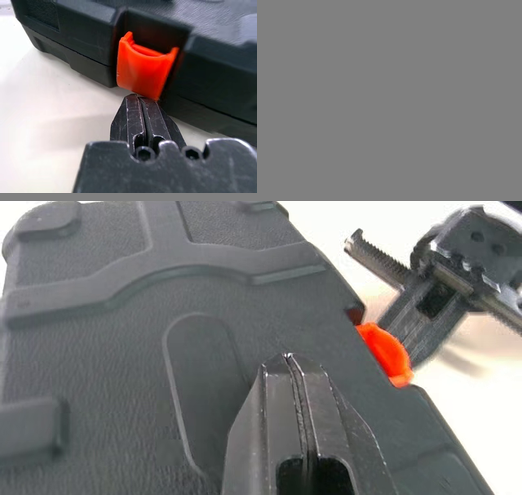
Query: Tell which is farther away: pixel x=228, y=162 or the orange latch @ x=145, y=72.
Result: I'd go with the orange latch @ x=145, y=72.
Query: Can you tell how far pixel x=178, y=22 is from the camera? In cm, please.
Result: Roughly 7.1 cm.
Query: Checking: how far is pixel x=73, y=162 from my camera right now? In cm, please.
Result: Its depth is about 9.0 cm.
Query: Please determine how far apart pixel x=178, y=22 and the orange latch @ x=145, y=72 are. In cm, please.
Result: Roughly 2.6 cm.
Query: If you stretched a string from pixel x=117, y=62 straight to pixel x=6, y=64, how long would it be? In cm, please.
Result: Close to 10.1 cm.
